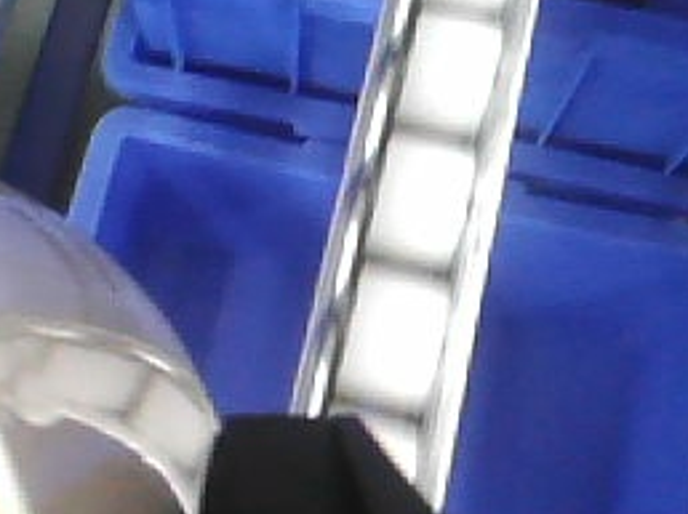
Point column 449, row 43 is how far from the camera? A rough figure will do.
~35 cm.

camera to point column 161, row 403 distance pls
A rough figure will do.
~12 cm.

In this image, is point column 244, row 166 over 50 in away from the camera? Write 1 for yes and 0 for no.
0

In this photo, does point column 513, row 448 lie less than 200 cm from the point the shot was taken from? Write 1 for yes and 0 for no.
1

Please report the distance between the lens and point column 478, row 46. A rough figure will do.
~35 cm.

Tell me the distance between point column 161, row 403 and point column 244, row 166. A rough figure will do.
~61 cm.

